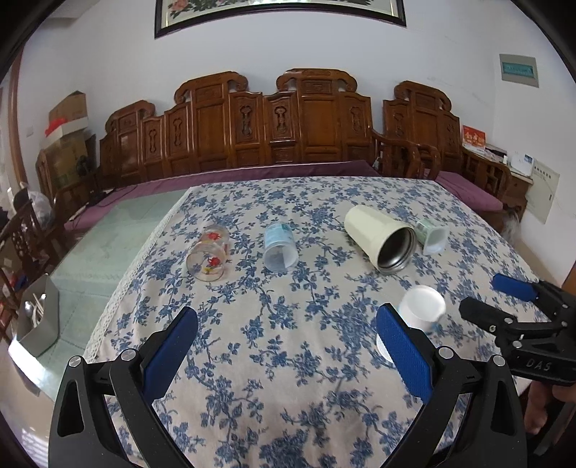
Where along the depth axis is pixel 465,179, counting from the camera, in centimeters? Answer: approx. 113.5cm
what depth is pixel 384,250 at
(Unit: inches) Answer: approx. 15.1in
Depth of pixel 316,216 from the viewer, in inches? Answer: approx. 21.0in
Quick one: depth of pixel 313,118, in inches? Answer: approx. 48.7in
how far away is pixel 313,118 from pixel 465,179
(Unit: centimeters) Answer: approx. 115.0cm
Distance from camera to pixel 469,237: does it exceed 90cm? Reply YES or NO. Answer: NO
